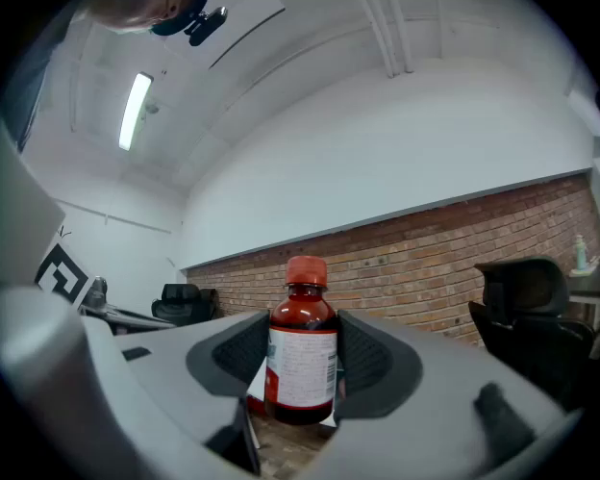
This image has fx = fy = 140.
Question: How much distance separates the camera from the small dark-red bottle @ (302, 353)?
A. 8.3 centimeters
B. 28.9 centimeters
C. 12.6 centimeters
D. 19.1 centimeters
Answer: A

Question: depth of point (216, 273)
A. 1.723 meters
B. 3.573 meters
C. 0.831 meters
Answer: A

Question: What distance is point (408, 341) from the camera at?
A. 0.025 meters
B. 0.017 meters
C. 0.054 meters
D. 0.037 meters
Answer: C

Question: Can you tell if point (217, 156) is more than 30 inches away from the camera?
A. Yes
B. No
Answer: A

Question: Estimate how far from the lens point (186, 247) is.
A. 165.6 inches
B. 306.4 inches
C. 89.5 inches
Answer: C

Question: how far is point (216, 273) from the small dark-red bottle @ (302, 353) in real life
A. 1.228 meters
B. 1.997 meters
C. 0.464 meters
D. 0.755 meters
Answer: B

